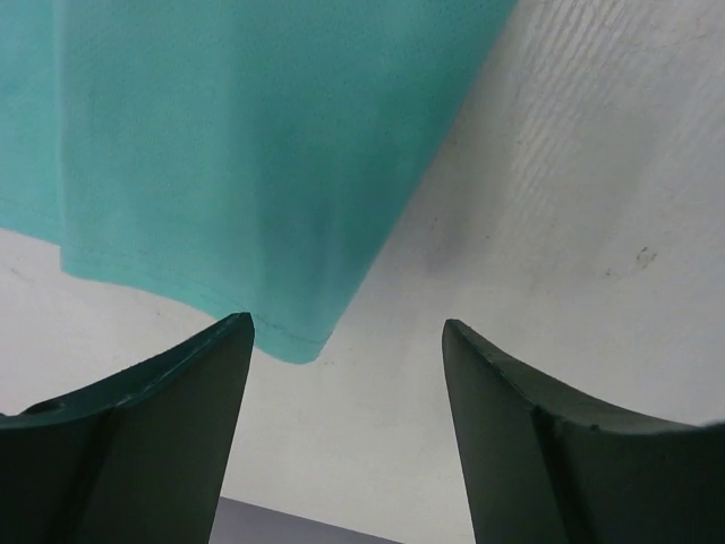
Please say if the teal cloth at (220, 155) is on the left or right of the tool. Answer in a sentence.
Relative to the gripper, the teal cloth is on the left.
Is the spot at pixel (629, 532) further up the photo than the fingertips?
No.
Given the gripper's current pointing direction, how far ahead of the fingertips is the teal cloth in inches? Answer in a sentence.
Looking down the gripper's axis, the fingertips are behind the teal cloth by 1.8 inches.
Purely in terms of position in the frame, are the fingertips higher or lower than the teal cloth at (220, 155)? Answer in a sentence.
In the frame, the fingertips appear lower than the teal cloth at (220, 155).
